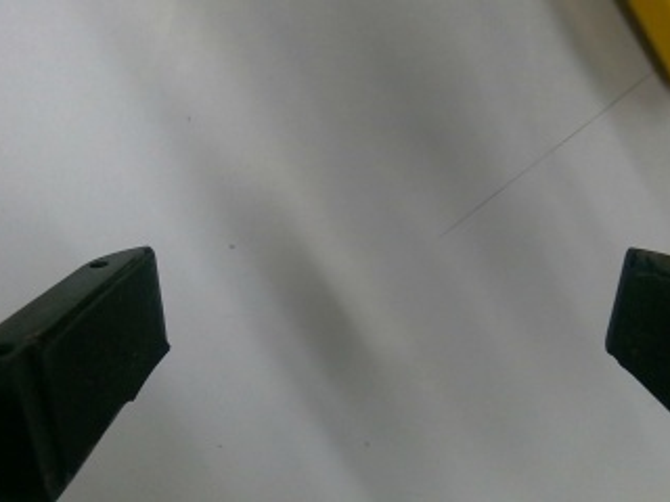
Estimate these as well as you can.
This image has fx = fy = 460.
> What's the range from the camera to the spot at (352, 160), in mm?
172mm
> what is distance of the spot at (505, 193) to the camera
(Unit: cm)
18.1cm
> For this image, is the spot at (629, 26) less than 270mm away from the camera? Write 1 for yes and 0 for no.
1
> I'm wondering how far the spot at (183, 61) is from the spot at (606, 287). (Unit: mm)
190mm
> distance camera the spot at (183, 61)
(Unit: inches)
6.4in
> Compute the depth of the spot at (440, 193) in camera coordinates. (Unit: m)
0.178m
